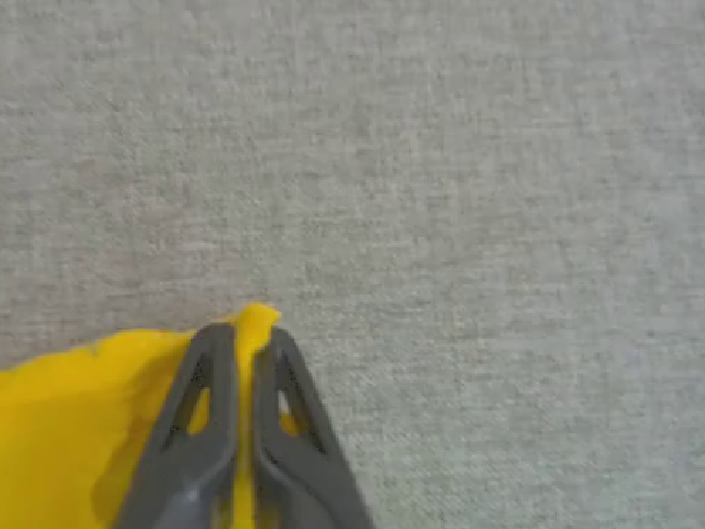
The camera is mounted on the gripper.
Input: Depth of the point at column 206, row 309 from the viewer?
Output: 11.0 centimetres
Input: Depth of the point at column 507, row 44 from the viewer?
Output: 13.2 centimetres
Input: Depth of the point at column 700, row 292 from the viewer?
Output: 13.2 centimetres
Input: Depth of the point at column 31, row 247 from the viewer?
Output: 10.5 centimetres
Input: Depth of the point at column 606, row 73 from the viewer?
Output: 13.6 centimetres
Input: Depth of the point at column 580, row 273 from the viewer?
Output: 12.7 centimetres
